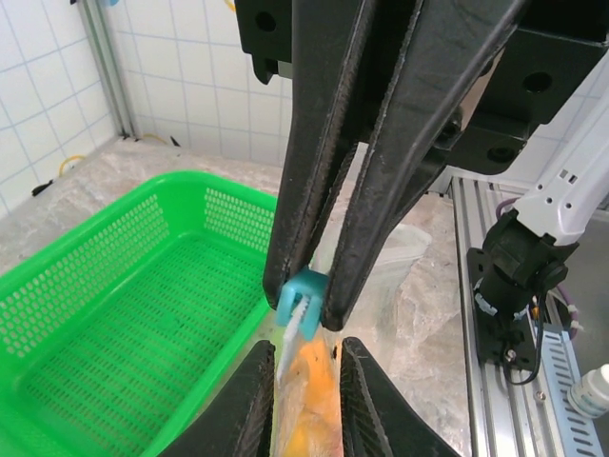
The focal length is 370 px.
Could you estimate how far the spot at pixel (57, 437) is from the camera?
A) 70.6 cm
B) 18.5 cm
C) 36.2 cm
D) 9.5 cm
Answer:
C
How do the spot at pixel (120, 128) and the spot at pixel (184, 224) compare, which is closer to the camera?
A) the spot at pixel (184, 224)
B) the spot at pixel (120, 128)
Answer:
A
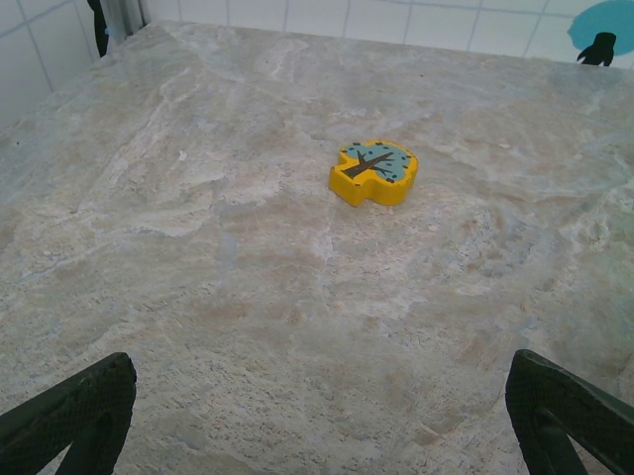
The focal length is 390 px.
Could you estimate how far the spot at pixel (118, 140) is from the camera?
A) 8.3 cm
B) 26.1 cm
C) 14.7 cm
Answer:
B
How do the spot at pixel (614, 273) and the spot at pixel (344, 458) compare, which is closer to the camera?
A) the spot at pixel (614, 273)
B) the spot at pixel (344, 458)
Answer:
B
